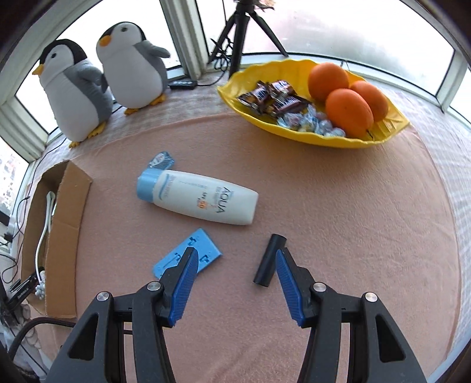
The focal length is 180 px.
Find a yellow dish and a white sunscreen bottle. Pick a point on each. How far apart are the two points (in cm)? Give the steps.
Yellow dish: at (293, 71), depth ≈ 25.0 cm
White sunscreen bottle: at (197, 196), depth ≈ 18.5 cm
Gap across the image ≈ 27.2 cm
Depth gap = 25.0 - 18.5 = 6.5 cm
Total distance = √(gap across the image² + depth gap²) = √(27.2² + 6.5²) = 28.0 cm
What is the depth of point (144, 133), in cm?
27.5
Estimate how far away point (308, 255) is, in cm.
17.3
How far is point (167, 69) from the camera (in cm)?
33.3
